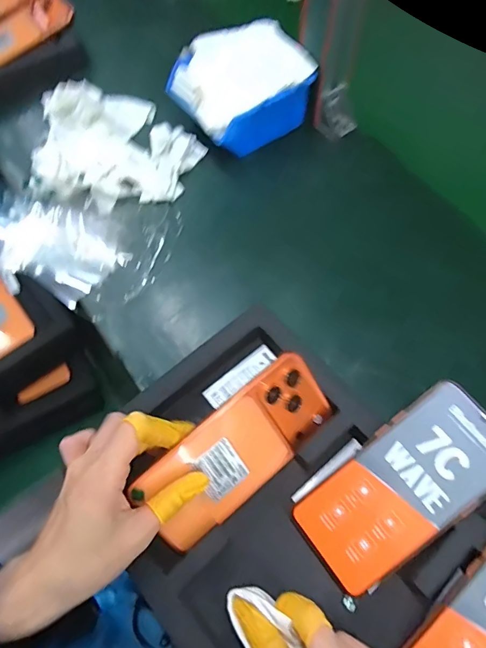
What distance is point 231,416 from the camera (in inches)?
12.78

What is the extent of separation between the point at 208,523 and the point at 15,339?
0.37m

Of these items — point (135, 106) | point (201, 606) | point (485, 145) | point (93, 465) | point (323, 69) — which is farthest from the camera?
point (485, 145)

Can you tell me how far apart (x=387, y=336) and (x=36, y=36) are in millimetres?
594

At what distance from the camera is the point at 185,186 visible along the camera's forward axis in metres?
0.49

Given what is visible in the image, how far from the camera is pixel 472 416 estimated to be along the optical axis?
1.041ft

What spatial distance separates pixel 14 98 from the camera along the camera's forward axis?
0.56m

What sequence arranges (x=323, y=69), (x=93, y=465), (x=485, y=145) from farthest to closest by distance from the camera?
(x=485, y=145) → (x=323, y=69) → (x=93, y=465)

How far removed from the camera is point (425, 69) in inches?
29.18

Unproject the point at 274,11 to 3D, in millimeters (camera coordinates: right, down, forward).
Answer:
(50, -488, 670)

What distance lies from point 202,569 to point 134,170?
0.41 metres

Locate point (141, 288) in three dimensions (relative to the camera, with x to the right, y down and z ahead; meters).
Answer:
(-0.103, -0.036, 0.437)

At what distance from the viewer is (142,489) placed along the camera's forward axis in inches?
11.69

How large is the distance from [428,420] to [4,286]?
1.806 feet

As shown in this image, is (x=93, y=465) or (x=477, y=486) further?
(x=477, y=486)

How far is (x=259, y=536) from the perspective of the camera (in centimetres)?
32.8

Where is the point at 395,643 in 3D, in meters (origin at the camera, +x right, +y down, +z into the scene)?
(0.104, 0.218, 0.292)

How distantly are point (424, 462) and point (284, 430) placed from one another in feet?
0.35

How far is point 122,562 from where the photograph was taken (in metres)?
0.27

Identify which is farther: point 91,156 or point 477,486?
point 91,156

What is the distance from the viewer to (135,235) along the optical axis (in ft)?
1.52

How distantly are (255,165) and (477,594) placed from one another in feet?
1.51

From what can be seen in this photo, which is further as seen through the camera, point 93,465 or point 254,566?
point 254,566
